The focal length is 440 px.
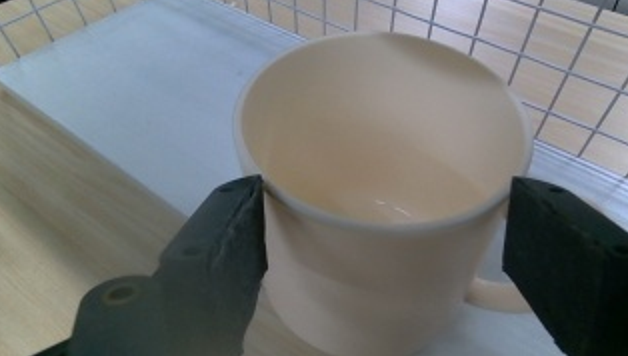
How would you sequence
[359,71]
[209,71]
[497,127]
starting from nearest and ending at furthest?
[497,127] → [359,71] → [209,71]

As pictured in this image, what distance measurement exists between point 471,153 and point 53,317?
0.19m

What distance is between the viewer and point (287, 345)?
0.19 metres

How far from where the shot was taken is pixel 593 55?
314 mm

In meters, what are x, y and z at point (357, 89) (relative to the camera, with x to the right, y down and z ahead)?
(0.018, -0.036, 0.175)

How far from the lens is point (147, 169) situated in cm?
23.4

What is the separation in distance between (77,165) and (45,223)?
0.132 feet

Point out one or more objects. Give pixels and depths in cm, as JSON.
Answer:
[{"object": "cream cup", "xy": [385, 171], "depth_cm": 19.2}]

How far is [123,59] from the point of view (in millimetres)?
303

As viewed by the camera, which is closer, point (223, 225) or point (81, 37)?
point (223, 225)

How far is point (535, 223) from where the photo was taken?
0.275ft

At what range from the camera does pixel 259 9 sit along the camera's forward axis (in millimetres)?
363

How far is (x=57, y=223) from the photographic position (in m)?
0.23

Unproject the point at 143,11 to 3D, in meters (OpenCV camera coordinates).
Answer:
(-0.131, -0.129, 0.347)

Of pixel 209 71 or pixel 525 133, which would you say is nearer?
pixel 525 133

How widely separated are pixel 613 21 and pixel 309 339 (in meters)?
0.36

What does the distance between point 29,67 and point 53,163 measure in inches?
3.28

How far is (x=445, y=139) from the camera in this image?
170 millimetres
